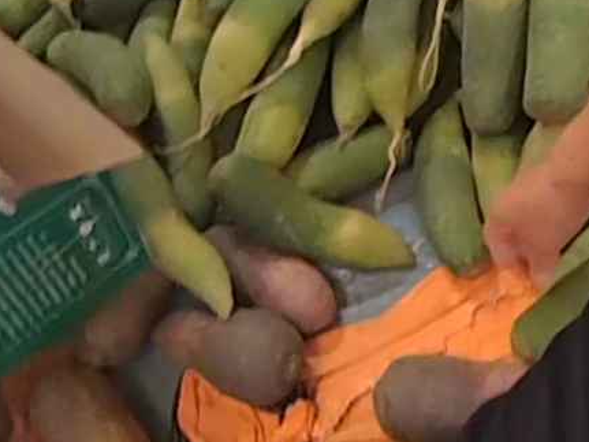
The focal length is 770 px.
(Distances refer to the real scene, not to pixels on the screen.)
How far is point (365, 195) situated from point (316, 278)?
116mm

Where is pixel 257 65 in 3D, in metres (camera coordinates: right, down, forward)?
(-0.034, -0.148, 0.750)

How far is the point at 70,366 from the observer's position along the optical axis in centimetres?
67.9

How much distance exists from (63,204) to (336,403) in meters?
0.28

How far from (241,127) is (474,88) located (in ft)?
0.72

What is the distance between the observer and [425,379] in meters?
0.60

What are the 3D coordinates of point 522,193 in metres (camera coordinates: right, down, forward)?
(0.167, -0.020, 0.555)

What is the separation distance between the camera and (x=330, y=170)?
746mm

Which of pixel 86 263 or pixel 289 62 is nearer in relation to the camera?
pixel 86 263

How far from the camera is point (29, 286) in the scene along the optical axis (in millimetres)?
577

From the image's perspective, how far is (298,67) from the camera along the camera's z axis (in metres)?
0.73

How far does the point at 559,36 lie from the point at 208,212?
0.34 m

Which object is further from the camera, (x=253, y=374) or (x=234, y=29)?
(x=234, y=29)

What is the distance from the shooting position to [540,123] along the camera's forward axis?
26.38 inches

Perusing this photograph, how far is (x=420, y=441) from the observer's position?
0.59m

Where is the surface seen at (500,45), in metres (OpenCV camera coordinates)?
(0.184, -0.156, 0.682)

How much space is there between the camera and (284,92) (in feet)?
2.41

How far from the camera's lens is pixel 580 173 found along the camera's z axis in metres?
0.48

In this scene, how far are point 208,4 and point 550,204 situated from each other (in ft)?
1.38

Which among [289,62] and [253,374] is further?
[289,62]

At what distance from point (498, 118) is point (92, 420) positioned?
43.6 centimetres
